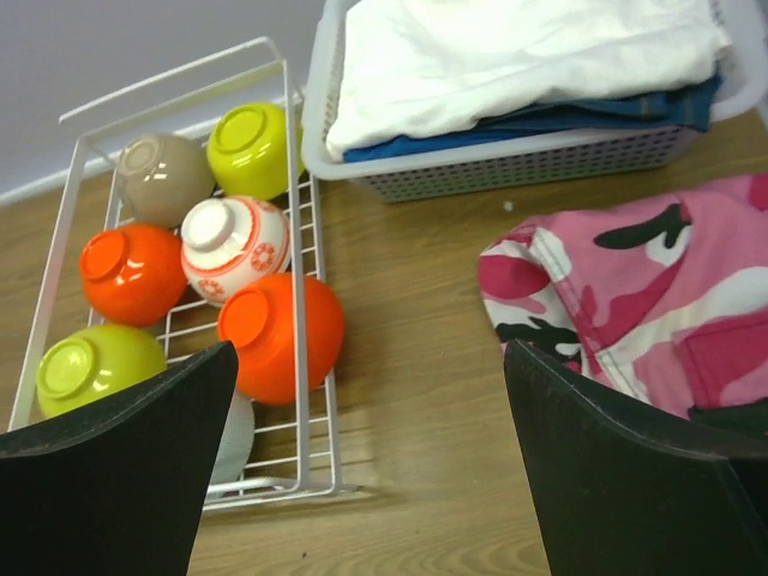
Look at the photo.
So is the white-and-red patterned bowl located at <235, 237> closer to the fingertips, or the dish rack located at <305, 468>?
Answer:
The dish rack.
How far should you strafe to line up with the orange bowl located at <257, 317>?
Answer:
Left by 3.5 in.
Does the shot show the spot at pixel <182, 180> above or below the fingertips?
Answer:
Above.
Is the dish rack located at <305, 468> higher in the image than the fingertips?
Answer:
No.
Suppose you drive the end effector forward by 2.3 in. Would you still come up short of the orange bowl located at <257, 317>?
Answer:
Yes.
